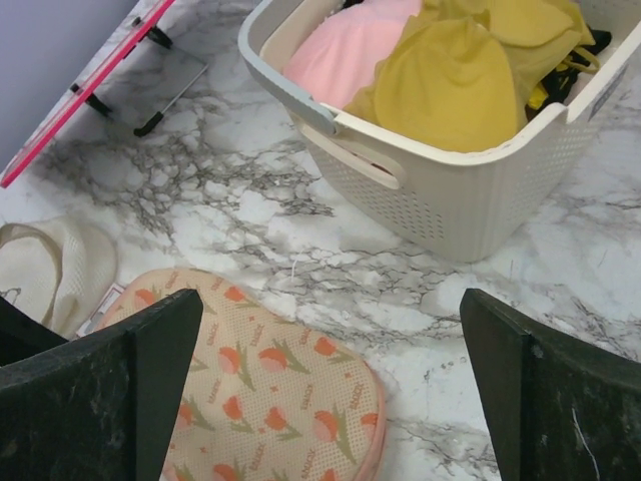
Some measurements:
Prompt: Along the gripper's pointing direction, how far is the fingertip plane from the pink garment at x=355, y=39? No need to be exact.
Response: 33 cm ahead.

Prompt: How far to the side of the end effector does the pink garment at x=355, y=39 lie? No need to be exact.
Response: Maybe 2 cm to the right.

